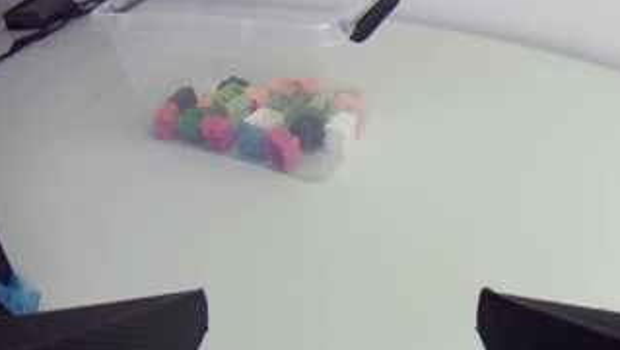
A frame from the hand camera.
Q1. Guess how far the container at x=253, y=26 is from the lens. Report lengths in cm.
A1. 31.2 centimeters from the camera.

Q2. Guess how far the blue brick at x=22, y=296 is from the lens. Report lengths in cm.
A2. 29.3 centimeters from the camera.

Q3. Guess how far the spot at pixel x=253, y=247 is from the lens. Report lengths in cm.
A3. 38.8 centimeters from the camera.

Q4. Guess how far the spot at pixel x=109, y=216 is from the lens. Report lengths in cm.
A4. 43.3 centimeters from the camera.

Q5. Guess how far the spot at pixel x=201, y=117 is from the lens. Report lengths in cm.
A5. 45.1 centimeters from the camera.

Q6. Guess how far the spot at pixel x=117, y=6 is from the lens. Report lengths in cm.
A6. 43.0 centimeters from the camera.

